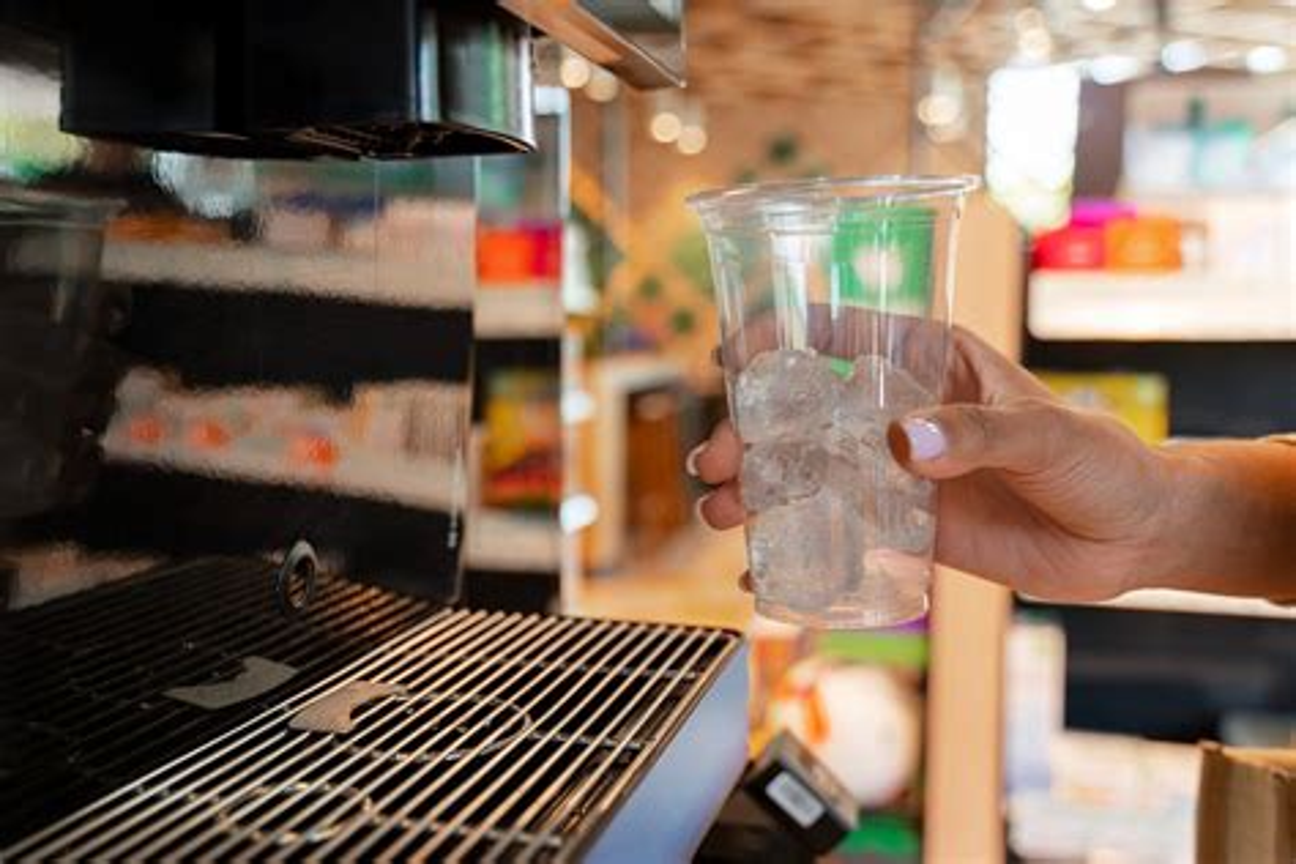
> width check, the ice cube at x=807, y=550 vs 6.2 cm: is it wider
No
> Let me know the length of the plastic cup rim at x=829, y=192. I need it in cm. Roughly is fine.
9 cm
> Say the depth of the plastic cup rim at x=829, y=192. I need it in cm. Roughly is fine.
68 cm
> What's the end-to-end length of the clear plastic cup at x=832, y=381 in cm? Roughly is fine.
14 cm
